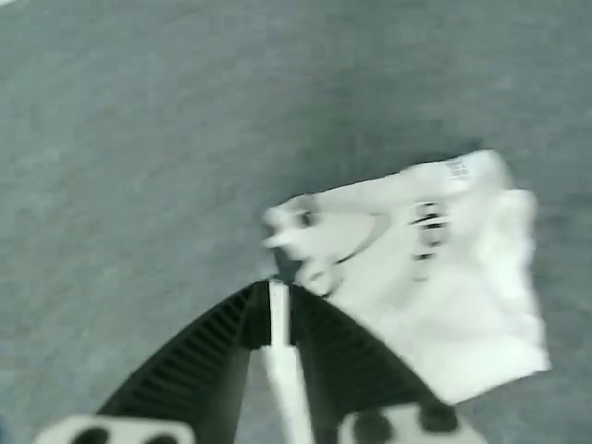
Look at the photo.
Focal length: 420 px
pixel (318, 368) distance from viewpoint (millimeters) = 93
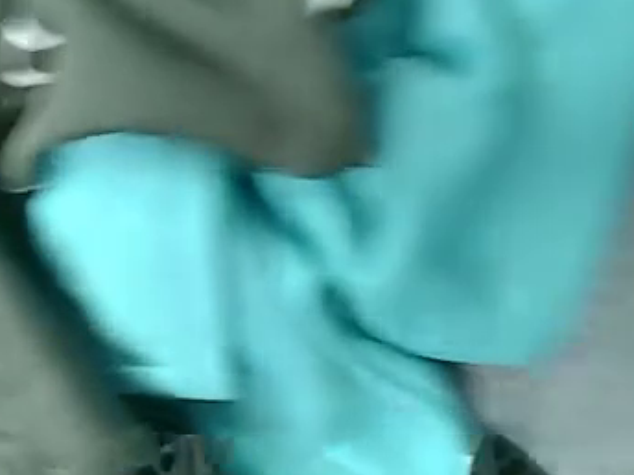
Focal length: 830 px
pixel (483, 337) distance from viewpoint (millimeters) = 207
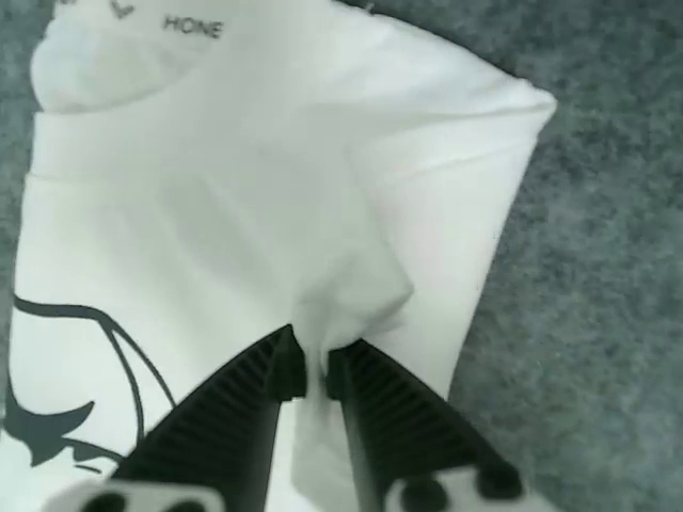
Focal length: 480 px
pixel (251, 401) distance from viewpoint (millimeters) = 109
